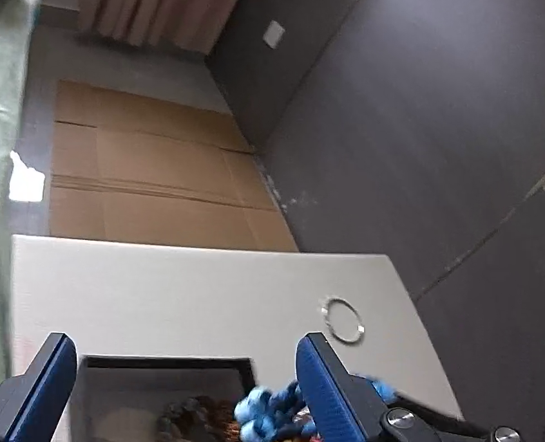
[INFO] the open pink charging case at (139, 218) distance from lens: Not in frame.
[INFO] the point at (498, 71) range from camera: 28.0 inches.
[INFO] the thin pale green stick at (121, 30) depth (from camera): Not in frame.
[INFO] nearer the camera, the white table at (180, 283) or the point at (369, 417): The point at (369, 417).
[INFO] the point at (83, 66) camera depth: 49.6 inches.
